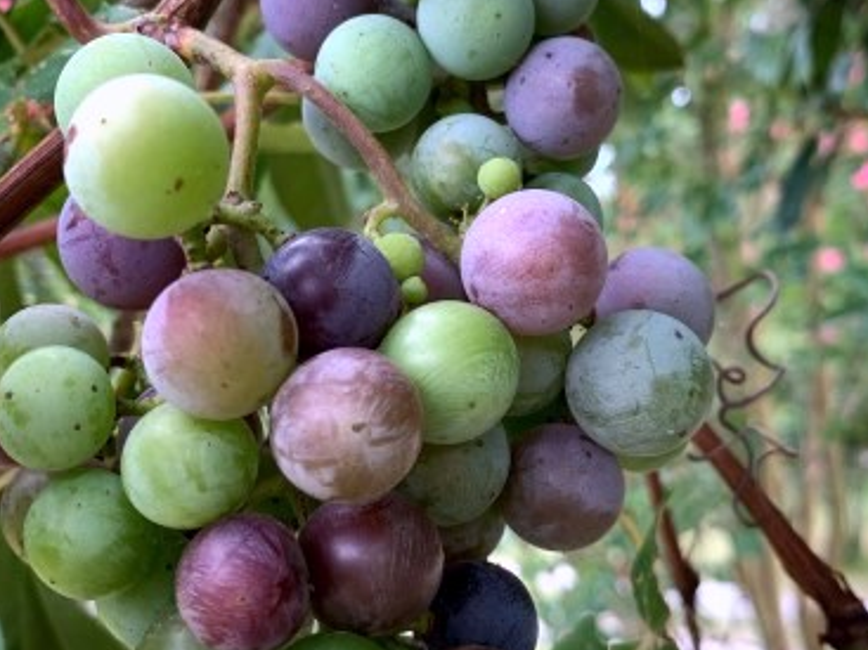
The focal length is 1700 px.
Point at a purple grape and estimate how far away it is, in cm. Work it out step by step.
Pixel: (535, 261)
Edge pixels: (471, 228), (599, 294)
Size in pixels = √((599 − 471)² + (294 − 228)²) = 144 px
True size ≈ 1.6 cm
Distance from the camera = focal length × true size / size in pixels = 1700 × 1.6 / 144 = 18.9 cm
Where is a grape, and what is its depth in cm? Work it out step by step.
Pixel: (145, 157)
Edge pixels: (81, 102), (211, 211)
Size in pixels = √((211 − 81)² + (211 − 102)²) = 170 px
True size ≈ 1.7 cm
Distance from the camera = focal length × true size / size in pixels = 1700 × 1.7 / 170 = 17.0 cm
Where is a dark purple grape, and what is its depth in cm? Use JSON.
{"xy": [242, 587], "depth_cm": 17.3}
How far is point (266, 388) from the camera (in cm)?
17.4
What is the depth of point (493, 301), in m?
0.186
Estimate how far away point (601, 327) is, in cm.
19.8
